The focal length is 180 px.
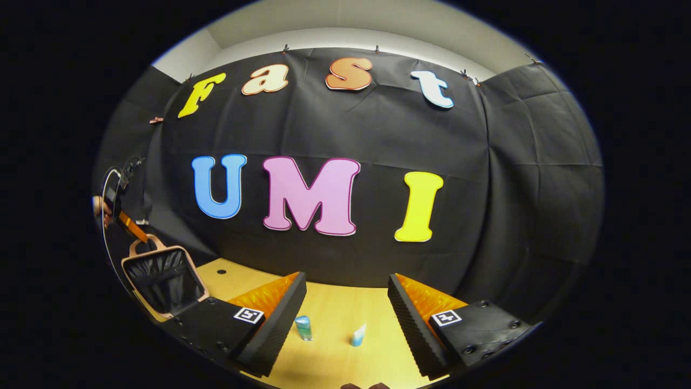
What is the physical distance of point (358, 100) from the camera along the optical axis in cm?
57.2

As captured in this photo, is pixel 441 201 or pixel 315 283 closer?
pixel 441 201

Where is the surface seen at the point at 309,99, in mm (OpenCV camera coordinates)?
(-146, -443, 569)

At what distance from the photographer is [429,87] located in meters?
0.552

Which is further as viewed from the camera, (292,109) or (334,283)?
(334,283)

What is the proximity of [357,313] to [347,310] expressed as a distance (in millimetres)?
40

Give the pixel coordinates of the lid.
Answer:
(162, 277)

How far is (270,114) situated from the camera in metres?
0.573

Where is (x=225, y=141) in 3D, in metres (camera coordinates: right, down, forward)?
(-0.514, -0.279, 0.570)

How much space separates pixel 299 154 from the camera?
1.936ft

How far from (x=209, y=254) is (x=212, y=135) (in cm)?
72.6

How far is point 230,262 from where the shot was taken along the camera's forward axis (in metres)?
0.750

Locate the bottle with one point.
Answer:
[303, 327]

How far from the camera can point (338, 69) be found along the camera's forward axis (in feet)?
1.811

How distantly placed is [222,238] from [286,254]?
1.153 ft

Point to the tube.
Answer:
(358, 335)

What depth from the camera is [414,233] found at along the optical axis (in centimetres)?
62.6

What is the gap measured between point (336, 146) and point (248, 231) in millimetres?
531

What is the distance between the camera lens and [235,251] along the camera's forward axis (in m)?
0.691

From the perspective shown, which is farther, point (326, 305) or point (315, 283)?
point (315, 283)
